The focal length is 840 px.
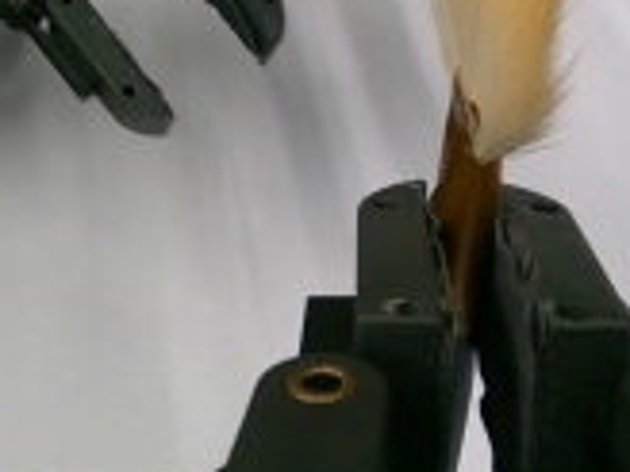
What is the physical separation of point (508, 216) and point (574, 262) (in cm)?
1.2

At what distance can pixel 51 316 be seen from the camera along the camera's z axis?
30.2 cm

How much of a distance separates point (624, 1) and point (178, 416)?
22.1 cm

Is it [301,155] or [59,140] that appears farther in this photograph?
[59,140]

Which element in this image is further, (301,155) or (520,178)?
(301,155)

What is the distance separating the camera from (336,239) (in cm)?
28.8

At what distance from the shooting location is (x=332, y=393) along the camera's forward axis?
0.232 ft

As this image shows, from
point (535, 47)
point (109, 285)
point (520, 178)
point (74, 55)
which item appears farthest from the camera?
point (109, 285)

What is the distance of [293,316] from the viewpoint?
0.277m

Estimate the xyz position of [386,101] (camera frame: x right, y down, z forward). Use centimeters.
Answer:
(2.7, -5.1, 31.2)

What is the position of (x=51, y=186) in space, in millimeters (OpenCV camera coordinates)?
(-102, -20, 334)

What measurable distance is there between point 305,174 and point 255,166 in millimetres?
21

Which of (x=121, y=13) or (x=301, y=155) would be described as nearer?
(x=301, y=155)

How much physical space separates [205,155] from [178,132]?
18 millimetres

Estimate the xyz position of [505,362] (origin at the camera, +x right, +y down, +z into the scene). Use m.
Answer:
(0.020, 0.013, 0.085)

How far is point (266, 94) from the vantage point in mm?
330

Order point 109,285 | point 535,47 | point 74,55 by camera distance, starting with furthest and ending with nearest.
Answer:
point 109,285
point 74,55
point 535,47

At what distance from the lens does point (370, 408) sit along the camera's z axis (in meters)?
0.068

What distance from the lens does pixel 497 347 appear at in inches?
3.47

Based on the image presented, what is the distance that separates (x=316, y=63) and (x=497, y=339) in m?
0.256

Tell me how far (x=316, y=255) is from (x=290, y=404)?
0.218m

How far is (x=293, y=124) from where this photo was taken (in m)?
0.318

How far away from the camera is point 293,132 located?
0.317 meters
